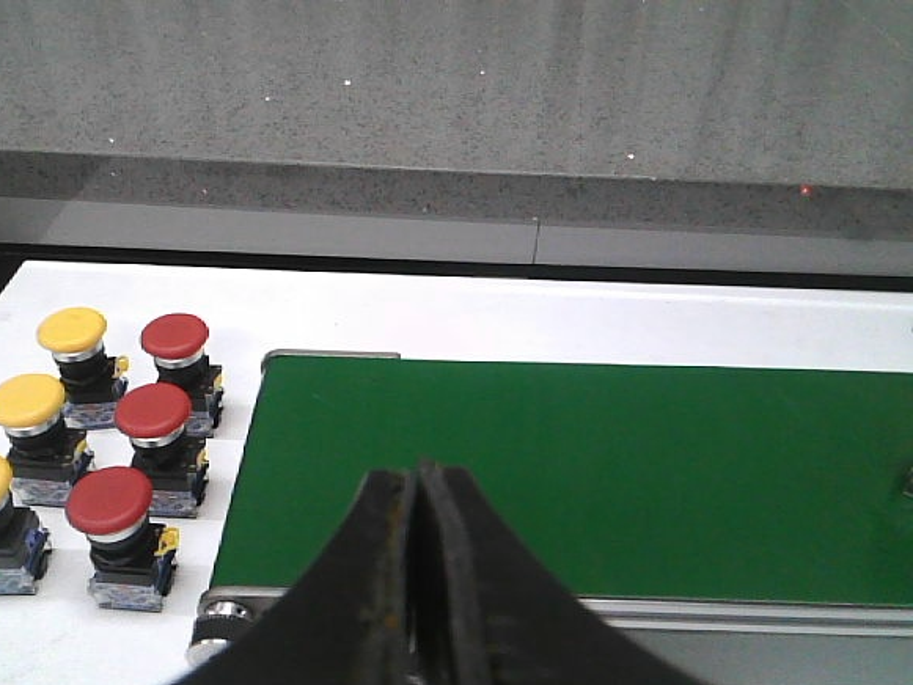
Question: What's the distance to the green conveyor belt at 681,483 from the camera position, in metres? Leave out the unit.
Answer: 0.374

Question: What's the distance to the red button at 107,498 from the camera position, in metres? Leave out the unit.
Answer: 0.356

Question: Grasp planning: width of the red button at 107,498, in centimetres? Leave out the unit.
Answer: 3.7

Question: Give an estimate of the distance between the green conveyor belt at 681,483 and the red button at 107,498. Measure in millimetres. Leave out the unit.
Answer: 270

